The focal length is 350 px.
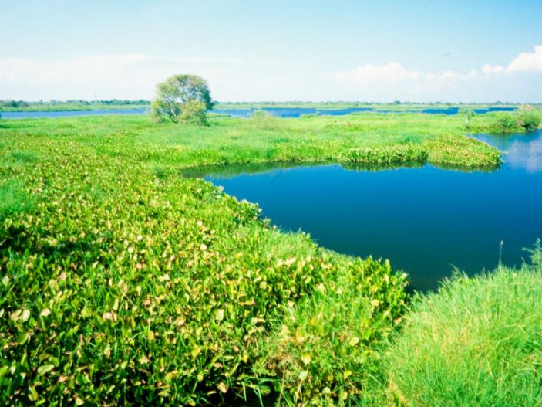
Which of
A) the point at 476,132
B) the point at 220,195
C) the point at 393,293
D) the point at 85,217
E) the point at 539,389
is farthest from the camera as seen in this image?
the point at 476,132

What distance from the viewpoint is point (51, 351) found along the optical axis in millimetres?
3762

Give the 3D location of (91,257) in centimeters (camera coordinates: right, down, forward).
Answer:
(-323, 97, 636)

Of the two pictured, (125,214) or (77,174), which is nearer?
(125,214)

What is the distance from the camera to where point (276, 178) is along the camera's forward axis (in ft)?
65.6

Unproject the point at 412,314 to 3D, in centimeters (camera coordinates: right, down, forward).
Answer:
(197, 155, 496)

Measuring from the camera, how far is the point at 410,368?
381 cm

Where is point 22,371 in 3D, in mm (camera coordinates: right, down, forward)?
(-2353, 1592, 3351)

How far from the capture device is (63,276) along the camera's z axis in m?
5.10

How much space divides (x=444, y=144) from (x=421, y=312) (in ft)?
82.6

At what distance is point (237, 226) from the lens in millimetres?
9309

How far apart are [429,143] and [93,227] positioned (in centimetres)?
2656

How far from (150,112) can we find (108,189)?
142 ft

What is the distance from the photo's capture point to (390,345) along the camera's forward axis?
4.37 meters

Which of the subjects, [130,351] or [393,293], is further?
[393,293]

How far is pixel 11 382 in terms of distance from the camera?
3123mm

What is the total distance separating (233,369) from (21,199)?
8.48 m

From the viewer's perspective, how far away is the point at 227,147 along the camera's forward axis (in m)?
25.2

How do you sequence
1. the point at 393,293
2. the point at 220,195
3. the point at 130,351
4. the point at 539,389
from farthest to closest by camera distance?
the point at 220,195
the point at 393,293
the point at 130,351
the point at 539,389

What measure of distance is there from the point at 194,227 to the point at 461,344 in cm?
568

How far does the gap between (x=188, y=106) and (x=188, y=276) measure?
150 feet

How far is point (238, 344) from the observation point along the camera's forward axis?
4573 millimetres

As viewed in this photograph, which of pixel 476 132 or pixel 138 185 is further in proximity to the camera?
pixel 476 132
